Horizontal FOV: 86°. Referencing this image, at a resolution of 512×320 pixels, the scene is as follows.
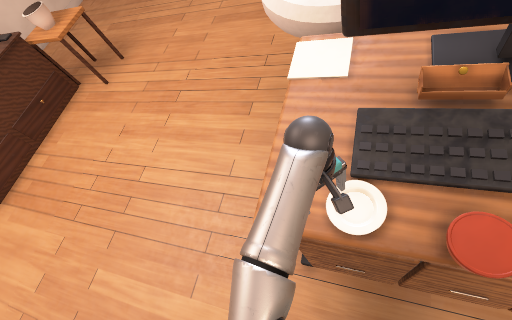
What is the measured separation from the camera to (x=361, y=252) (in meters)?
0.710

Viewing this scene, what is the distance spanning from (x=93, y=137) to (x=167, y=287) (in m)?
1.529

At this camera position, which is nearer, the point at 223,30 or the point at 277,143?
the point at 277,143

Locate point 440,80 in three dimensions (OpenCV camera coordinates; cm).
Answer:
(48.3, -20.8, 71.7)

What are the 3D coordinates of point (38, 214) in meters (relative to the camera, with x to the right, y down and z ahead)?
(-1.667, 0.418, 2.098)

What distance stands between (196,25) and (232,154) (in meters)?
1.646

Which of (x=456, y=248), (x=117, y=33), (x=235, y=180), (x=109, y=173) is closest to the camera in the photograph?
(x=456, y=248)

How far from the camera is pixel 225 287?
4.666ft

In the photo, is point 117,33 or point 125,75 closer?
point 125,75

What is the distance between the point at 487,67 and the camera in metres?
0.667

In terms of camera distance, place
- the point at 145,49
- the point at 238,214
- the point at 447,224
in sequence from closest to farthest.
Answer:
the point at 447,224
the point at 238,214
the point at 145,49

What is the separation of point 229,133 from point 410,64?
127.5cm

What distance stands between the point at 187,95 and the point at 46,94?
4.609 ft

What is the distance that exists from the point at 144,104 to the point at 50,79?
101.0cm

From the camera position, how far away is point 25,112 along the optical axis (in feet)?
7.840

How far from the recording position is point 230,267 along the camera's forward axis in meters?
1.464

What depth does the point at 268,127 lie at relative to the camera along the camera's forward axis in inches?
72.55

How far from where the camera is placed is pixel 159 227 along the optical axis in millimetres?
1718

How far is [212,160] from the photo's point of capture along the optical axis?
72.80 inches

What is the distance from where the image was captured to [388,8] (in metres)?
0.672

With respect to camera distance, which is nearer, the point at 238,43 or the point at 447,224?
the point at 447,224

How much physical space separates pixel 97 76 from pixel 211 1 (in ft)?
4.529

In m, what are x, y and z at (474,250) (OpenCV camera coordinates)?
(0.418, 0.173, 0.524)
